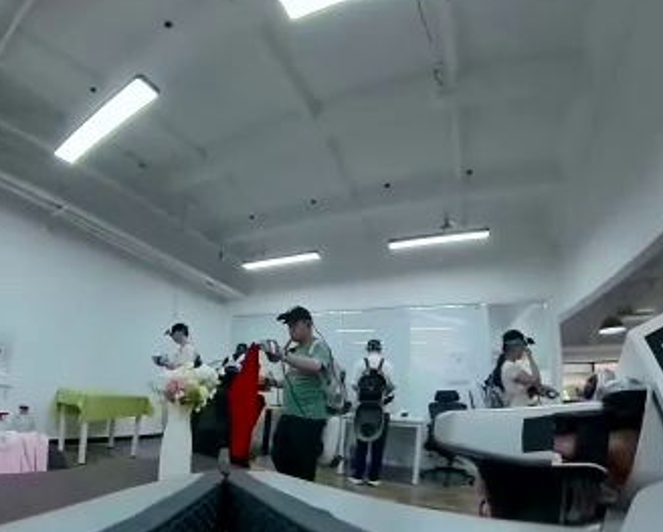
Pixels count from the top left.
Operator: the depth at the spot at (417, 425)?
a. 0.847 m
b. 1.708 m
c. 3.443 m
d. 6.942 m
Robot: c. 3.443 m
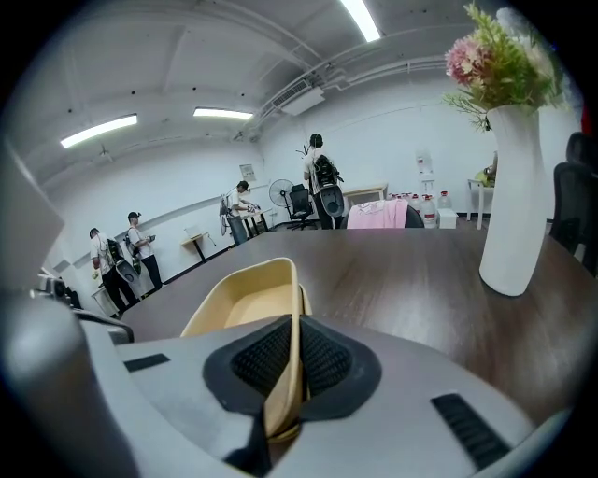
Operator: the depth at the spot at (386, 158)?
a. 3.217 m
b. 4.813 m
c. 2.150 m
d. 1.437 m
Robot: c. 2.150 m
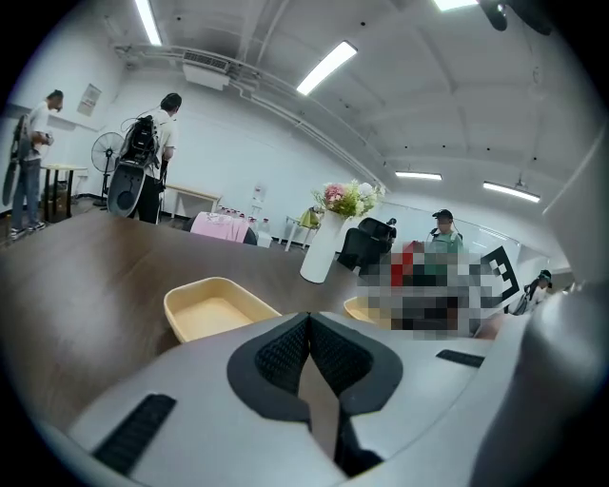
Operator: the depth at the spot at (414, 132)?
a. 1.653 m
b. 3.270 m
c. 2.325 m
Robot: c. 2.325 m
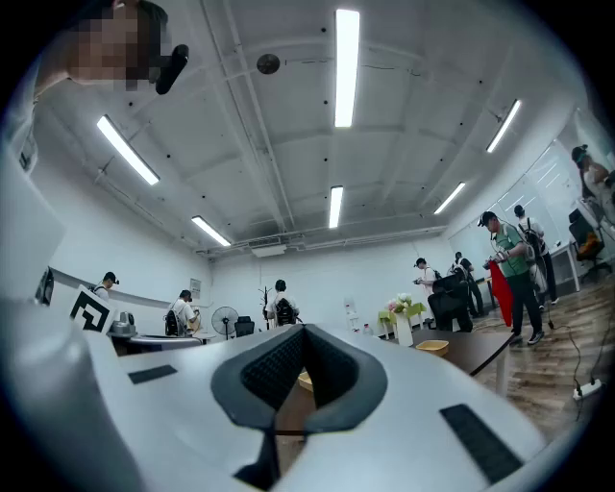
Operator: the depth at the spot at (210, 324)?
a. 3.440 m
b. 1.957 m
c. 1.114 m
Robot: a. 3.440 m
